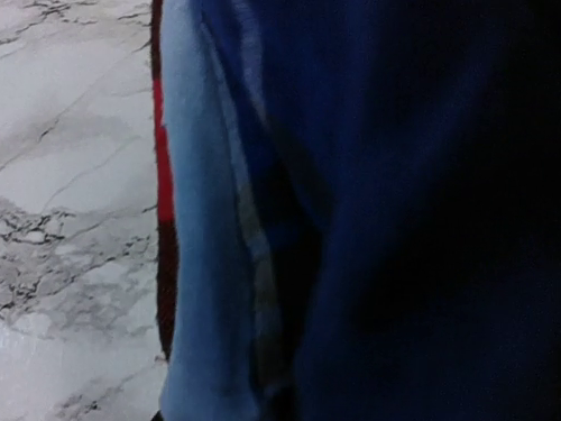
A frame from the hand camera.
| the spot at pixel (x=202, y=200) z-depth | 5.7 cm. |
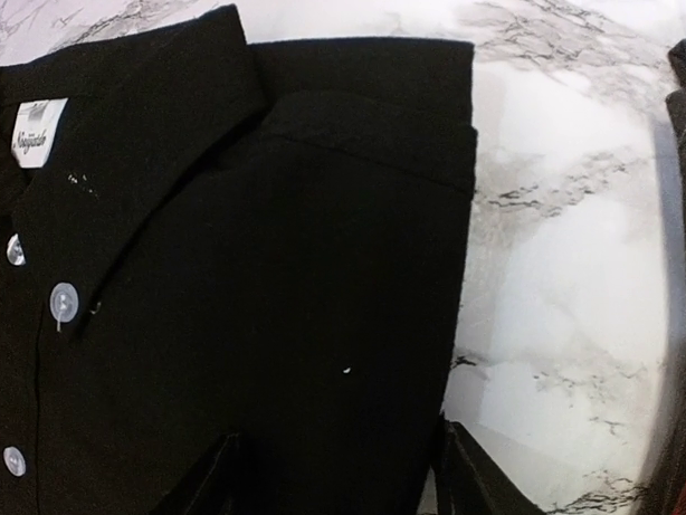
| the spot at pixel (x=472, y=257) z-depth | 10.2 cm. |
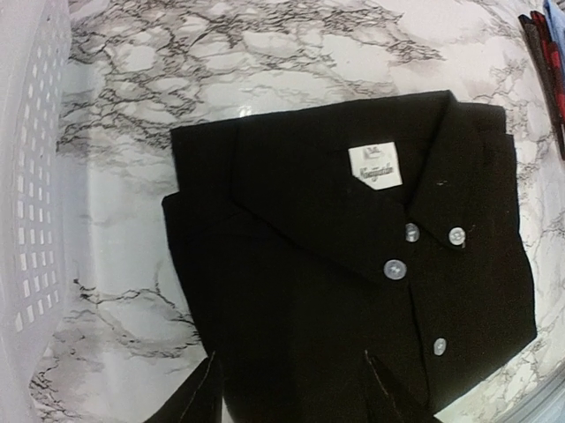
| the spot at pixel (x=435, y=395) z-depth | 16.0 cm. |
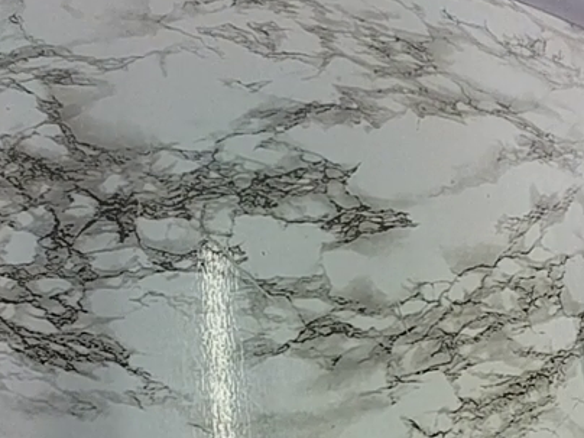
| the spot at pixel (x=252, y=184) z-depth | 31.1 cm. |
